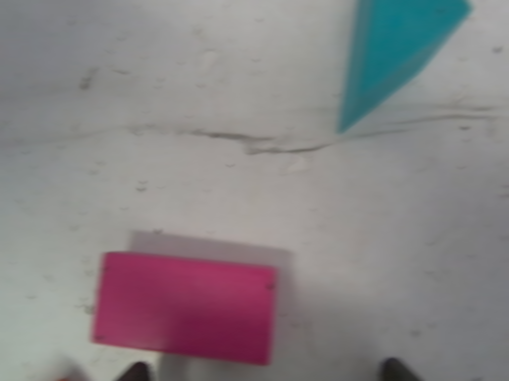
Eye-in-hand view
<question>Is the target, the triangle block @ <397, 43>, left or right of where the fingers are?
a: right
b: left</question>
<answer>a</answer>
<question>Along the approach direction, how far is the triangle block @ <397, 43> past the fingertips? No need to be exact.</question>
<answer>3 centimetres</answer>
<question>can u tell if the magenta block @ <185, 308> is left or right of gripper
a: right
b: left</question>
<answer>b</answer>
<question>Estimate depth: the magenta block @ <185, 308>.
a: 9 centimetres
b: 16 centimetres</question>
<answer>a</answer>
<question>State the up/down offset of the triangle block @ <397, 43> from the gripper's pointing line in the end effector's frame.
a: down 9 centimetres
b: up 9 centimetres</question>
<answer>b</answer>
